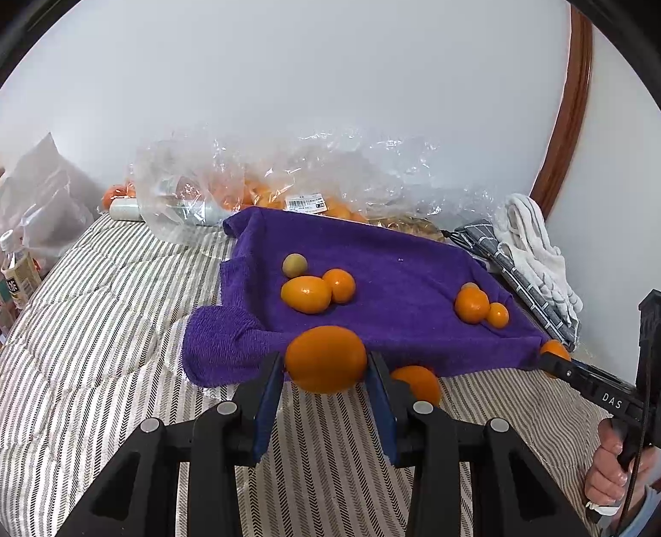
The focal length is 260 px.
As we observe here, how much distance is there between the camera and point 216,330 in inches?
5.41

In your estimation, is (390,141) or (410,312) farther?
(390,141)

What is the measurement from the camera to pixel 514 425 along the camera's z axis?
164 millimetres

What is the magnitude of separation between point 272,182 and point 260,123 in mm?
120

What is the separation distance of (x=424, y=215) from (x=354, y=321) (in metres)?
0.266

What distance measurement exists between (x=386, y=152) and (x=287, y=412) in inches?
15.78

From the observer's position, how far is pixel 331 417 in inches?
5.91

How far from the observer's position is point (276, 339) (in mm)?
147

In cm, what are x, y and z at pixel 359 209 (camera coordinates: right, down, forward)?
(4.4, -9.2, 40.1)

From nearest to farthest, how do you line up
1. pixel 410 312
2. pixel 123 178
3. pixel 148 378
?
pixel 148 378 → pixel 410 312 → pixel 123 178

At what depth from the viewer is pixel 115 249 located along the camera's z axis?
0.739 feet

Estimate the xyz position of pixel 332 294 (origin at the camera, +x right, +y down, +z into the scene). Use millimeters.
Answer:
(2, 23, 230)

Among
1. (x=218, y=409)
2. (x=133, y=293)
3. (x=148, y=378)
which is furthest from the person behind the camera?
(x=133, y=293)

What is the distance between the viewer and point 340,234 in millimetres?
334

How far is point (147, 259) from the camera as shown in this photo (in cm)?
23.0

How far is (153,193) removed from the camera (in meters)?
0.273

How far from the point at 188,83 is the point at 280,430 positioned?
48.0 centimetres

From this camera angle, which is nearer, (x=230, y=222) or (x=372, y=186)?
(x=230, y=222)

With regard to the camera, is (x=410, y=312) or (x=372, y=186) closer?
(x=410, y=312)

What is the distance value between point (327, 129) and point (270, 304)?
0.333 metres

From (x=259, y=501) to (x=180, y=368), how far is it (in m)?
0.101

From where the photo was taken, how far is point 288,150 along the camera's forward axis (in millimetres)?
395

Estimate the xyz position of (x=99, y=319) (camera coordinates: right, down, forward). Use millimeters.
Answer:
(-188, 37, 150)
